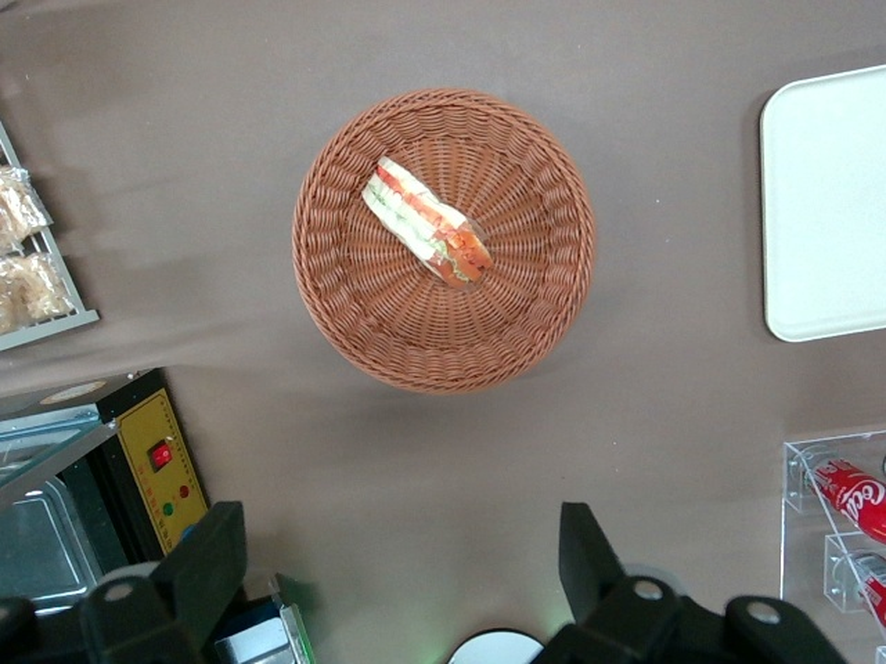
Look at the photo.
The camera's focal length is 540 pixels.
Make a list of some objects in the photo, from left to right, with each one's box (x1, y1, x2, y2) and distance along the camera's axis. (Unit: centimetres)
gray metal rack: [0, 123, 98, 351]; 57.2 cm
plastic wrapped bread: [0, 253, 73, 324]; 56.9 cm
clear plastic container: [0, 479, 101, 613]; 54.9 cm
black yellow machine: [0, 369, 208, 611]; 51.2 cm
brown wicker basket: [293, 89, 595, 393]; 57.8 cm
wrapped sandwich: [363, 156, 493, 289]; 44.6 cm
white tray: [761, 65, 886, 342]; 53.8 cm
clear acrylic rack: [781, 432, 886, 664]; 66.3 cm
red soda bottle: [802, 445, 886, 544]; 54.1 cm

